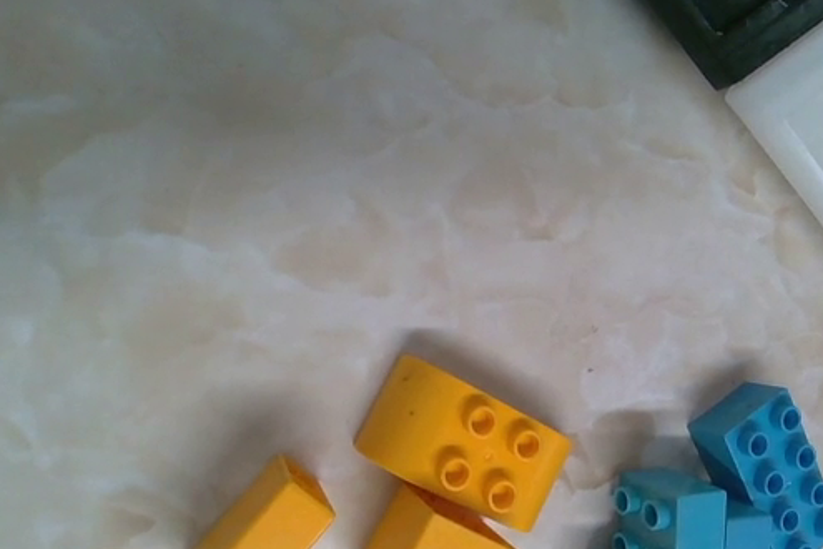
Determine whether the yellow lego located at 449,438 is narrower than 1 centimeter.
Nope
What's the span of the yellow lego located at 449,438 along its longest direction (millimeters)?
59 millimeters
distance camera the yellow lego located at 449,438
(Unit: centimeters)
18.3 centimeters
